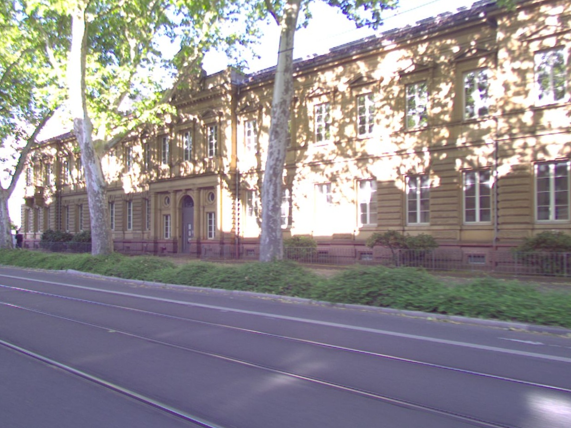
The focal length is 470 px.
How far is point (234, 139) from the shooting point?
28.8m

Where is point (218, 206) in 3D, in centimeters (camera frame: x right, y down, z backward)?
(-412, -46, -2844)

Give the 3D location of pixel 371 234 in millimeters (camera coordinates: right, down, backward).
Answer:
(4121, 947, -23508)

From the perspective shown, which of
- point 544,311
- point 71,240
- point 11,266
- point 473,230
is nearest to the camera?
point 544,311

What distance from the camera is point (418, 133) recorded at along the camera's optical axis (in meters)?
22.3

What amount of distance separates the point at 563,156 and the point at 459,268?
558cm

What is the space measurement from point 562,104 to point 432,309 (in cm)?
1285

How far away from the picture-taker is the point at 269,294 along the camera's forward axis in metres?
12.1

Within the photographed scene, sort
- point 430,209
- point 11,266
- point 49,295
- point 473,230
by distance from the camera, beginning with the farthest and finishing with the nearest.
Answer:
1. point 430,209
2. point 11,266
3. point 473,230
4. point 49,295

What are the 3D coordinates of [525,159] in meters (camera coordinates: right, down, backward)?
(9.03, -2.02, -19.13)

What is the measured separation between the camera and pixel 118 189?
36.2 m

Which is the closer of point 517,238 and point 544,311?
point 544,311

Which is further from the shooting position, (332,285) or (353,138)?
(353,138)

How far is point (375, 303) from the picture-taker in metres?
10.5

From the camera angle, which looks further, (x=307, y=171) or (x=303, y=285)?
(x=307, y=171)

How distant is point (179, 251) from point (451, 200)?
1755 cm

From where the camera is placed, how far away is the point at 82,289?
43.0 ft

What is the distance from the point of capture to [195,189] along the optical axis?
97.1ft

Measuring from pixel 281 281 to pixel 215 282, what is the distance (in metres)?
2.24

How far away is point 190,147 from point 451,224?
677 inches

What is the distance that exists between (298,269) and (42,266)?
43.0 ft

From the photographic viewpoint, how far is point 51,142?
137 ft

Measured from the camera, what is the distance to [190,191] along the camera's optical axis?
30.4 meters
